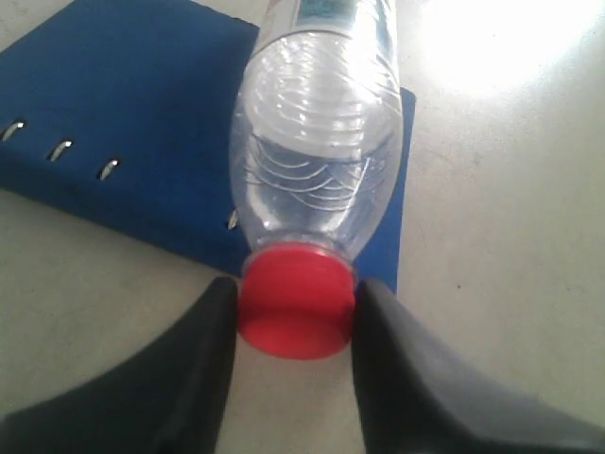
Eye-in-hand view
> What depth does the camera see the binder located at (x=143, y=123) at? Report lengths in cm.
19.2 centimetres from the camera.
